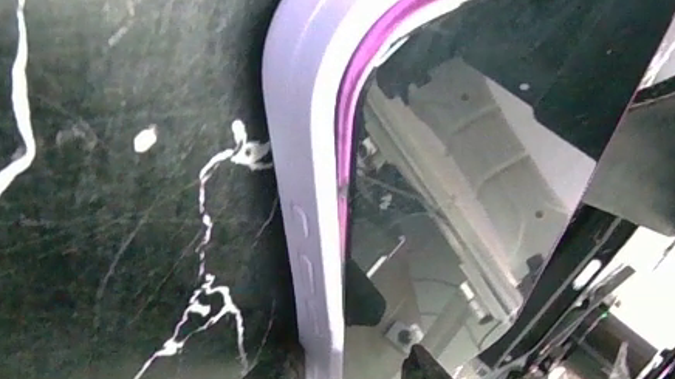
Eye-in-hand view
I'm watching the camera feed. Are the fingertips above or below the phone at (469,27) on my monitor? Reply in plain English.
The fingertips appear below the phone at (469,27) in the 2D image.
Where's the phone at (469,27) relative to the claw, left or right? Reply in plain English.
From the hand's current position, the phone at (469,27) is to the right.
